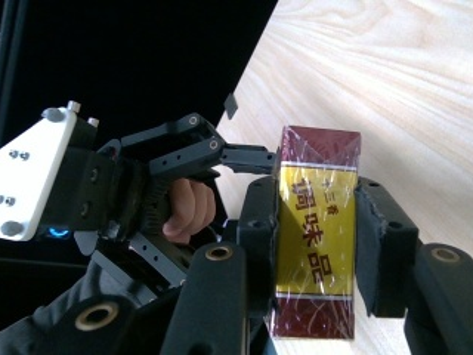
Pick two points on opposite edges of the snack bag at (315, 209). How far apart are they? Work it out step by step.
True span: about 6.0 cm
Endpoints: (310, 336), (319, 129)
Apparent span = sqrt((319 - 310)^2 + (336 - 129)^2) = 207 px
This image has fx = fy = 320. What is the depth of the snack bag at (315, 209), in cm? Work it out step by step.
Depth = focal length * true span / apparent span = 320 * 6.0 / 207 = 9.3 cm
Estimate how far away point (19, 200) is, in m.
0.15
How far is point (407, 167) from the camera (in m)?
0.20
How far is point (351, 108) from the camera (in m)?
0.25
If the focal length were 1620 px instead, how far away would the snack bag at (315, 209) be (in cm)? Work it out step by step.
Depth = focal length * true span / apparent span = 1620 * 6.0 / 207 = 47.0 cm
